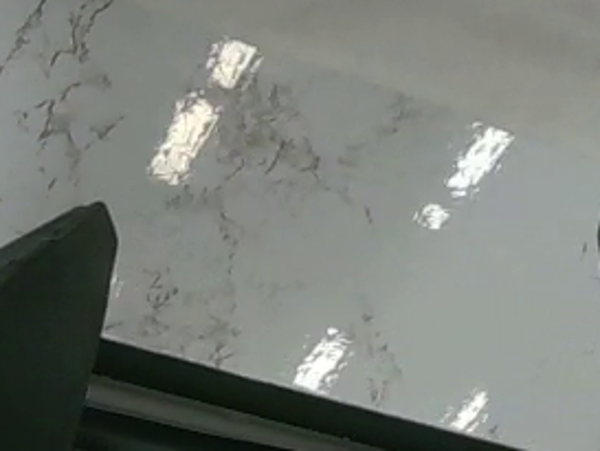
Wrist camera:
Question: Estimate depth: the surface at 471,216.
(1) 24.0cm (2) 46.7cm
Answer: 1

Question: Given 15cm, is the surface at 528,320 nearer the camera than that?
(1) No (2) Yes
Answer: 1

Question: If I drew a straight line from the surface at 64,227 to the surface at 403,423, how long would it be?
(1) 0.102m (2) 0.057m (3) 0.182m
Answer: 3

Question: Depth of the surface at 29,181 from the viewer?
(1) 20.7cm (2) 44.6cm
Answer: 1

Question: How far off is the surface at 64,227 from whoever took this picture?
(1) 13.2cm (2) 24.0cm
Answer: 1

